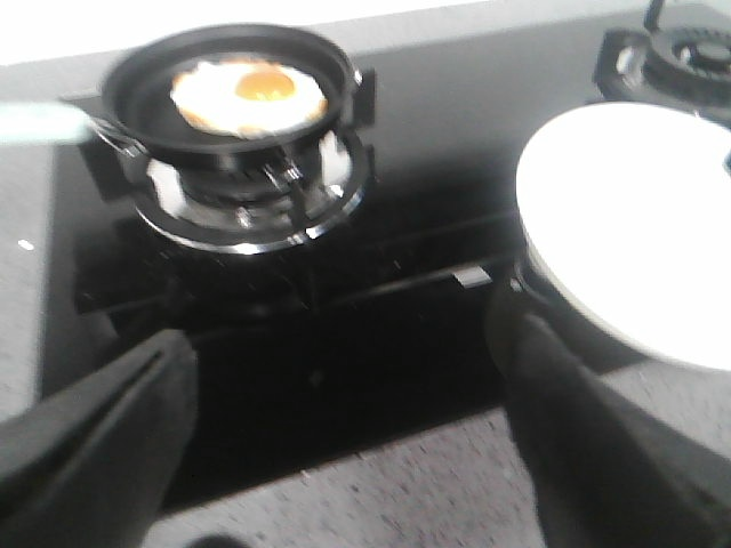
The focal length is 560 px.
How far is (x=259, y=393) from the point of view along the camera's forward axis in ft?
0.987

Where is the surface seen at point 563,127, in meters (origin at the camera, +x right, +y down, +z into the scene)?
(0.125, -0.077, 0.356)

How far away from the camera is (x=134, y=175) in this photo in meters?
0.398

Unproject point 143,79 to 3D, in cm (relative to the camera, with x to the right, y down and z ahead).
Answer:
(-15.7, -11.9, 39.7)

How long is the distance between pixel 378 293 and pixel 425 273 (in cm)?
3.5

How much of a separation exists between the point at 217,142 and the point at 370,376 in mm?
178

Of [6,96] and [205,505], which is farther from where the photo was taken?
[6,96]

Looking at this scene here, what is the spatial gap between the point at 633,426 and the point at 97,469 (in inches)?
2.82

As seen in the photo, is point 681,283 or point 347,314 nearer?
point 681,283

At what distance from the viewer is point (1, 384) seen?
31.2cm

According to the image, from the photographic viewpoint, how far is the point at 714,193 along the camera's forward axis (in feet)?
1.130

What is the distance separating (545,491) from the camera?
9.4 cm

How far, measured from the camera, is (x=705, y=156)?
14.21 inches

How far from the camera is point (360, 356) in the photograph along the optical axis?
1.041ft

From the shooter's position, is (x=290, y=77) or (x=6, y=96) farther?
(x=6, y=96)

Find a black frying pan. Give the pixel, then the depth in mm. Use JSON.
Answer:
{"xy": [234, 96], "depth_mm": 384}

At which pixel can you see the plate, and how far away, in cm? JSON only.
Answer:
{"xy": [640, 218], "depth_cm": 32.3}

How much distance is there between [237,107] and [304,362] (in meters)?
0.177

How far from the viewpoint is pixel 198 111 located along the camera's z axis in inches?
14.66
